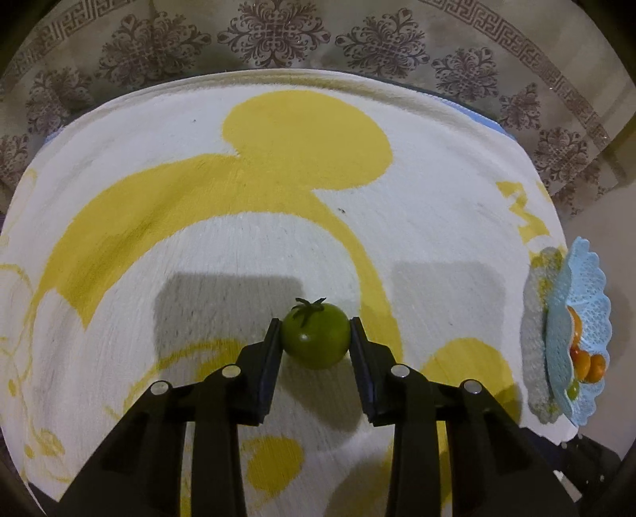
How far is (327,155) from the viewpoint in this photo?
18.8cm

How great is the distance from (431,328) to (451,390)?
9.4 centimetres

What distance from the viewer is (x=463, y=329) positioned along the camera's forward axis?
16.0cm

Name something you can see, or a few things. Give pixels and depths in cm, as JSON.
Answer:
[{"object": "round green tomato", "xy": [315, 338], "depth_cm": 10.2}, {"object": "white-and-yellow towel", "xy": [278, 247], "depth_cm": 15.7}]

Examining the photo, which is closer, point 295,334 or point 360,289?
point 295,334

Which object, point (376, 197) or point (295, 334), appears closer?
point (295, 334)

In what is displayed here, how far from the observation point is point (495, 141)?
0.235 meters

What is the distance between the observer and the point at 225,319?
0.455ft

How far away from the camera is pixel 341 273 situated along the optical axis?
0.159 meters

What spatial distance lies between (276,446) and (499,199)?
30.0 cm

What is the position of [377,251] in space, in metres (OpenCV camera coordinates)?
(0.043, -0.008, 0.167)

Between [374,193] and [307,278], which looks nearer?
[307,278]

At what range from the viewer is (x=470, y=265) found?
0.176m

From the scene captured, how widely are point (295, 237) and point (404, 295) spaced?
0.084 m

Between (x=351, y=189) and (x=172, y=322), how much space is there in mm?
157

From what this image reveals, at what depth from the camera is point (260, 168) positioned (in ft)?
0.566

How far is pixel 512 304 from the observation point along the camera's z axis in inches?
6.77

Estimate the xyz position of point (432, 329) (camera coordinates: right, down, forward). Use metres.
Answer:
(0.084, 0.048, 0.157)
